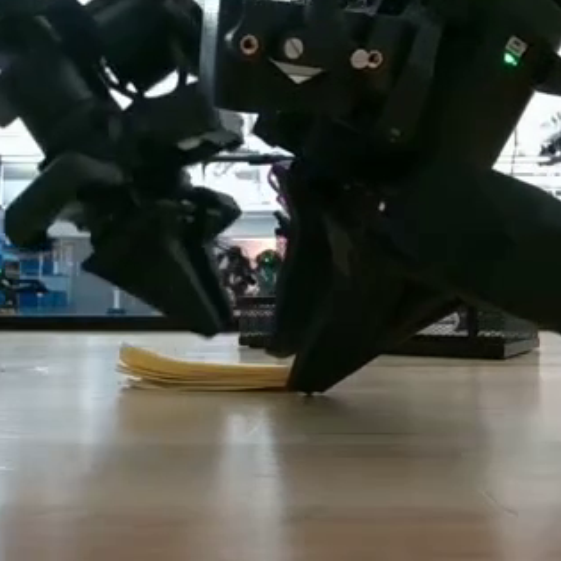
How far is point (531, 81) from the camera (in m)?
0.184
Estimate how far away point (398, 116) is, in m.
0.173
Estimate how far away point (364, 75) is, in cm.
15.2
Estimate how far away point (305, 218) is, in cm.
22.8
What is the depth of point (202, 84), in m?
0.184
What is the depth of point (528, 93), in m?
0.187
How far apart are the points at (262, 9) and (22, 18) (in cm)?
27.4
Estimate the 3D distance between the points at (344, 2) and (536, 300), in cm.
8.4
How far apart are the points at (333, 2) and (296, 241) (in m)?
0.106
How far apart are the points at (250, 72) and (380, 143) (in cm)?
4.4
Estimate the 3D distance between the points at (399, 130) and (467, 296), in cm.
7.0
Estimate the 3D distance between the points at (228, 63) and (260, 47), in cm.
1.6
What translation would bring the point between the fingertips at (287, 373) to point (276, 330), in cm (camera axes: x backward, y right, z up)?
-0.6, -0.4, 1.6
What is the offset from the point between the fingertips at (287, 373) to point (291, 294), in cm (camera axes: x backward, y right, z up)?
-0.5, 0.2, 3.0
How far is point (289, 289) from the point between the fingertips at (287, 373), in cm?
3.3
